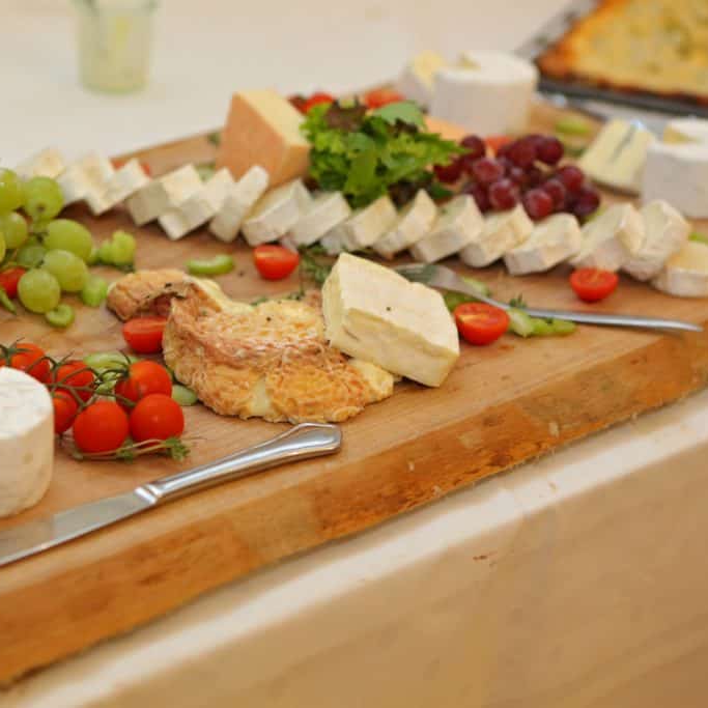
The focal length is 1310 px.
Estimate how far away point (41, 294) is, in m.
2.182
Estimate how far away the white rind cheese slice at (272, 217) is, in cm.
249.2
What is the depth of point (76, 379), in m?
1.913
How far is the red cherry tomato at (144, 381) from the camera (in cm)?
190.1
